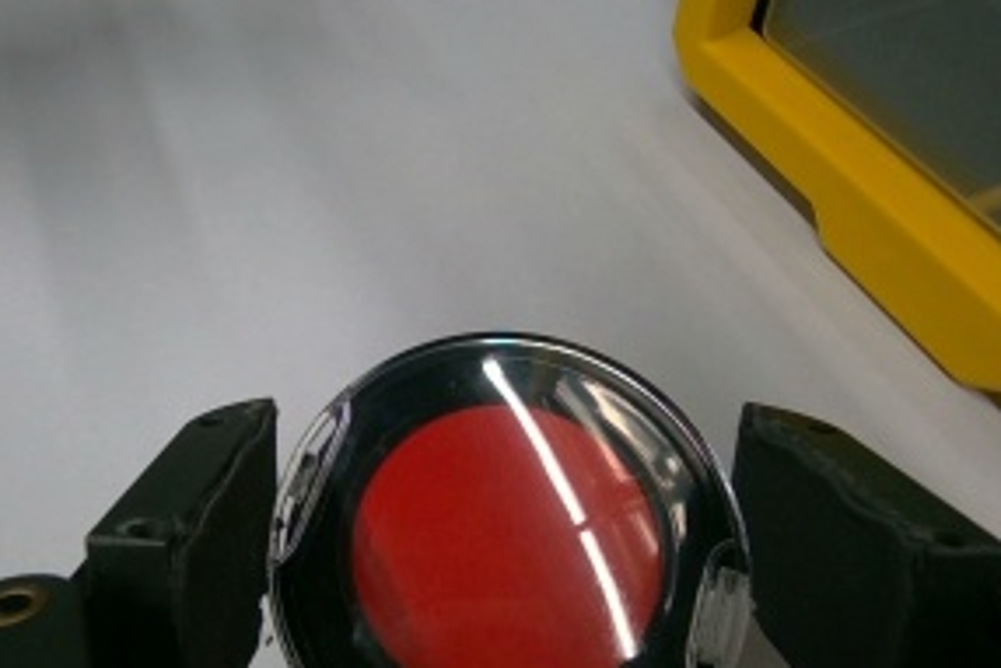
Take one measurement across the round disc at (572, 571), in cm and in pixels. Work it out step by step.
True span ~ 5.1 cm
Endpoints: (271, 571), (743, 571)
Apparent span = 743 - 271 = 472 px
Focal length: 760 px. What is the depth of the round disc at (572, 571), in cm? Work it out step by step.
Depth = focal length * true span / apparent span = 760 * 5.1 / 472 = 8.2 cm
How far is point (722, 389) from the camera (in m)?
0.18
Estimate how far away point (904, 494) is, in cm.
7.3
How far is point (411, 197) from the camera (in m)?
0.23
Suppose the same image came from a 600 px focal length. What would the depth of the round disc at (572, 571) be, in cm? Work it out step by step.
Depth = focal length * true span / apparent span = 600 * 5.1 / 472 = 6.5 cm
